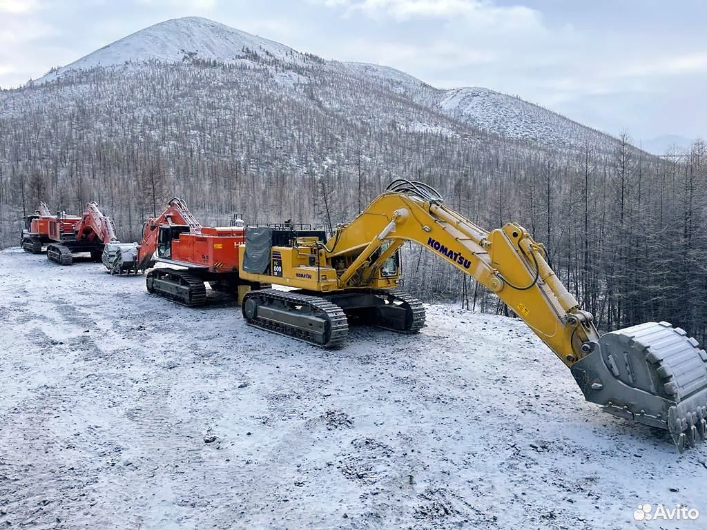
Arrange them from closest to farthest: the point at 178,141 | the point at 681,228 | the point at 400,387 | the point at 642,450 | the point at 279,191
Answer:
the point at 642,450, the point at 400,387, the point at 681,228, the point at 279,191, the point at 178,141

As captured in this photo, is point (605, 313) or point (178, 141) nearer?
point (605, 313)

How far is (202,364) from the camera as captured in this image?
27.1ft

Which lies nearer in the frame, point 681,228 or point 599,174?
point 681,228

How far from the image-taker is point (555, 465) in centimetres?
493

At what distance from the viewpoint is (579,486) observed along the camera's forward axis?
4.57 metres

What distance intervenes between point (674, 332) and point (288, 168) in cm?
6940

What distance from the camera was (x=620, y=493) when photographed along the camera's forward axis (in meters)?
4.42

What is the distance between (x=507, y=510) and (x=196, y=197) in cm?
5634

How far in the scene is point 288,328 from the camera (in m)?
9.76

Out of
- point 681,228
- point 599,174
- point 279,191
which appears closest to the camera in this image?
point 681,228

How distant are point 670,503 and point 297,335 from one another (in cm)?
649

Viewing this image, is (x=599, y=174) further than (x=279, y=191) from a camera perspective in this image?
No

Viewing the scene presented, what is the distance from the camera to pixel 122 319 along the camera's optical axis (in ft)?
37.7

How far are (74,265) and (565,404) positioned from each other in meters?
21.2

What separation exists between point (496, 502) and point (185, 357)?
234 inches

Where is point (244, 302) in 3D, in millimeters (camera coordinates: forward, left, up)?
(11000, 2368, -814)

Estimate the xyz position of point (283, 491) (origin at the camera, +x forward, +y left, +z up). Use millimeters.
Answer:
(4559, 628, -2028)

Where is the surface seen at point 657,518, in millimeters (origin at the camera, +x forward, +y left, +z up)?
(4074, -2437, -2034)

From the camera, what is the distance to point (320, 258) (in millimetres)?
9938

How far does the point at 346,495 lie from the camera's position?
176 inches

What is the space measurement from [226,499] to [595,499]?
10.4ft

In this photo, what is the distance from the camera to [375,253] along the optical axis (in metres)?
9.63
